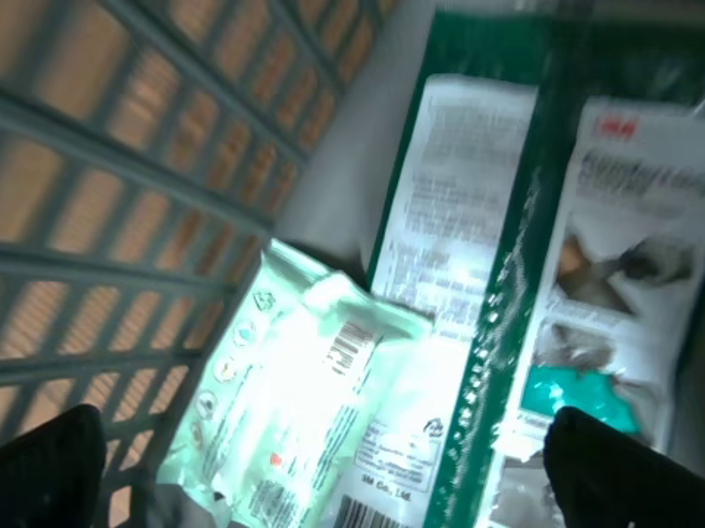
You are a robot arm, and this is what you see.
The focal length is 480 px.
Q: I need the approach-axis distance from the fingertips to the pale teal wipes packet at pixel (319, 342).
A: about 10.6 cm
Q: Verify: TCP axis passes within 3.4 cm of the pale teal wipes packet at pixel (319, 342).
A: no
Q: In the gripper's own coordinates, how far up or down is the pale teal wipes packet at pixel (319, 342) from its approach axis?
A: down: 5.4 cm
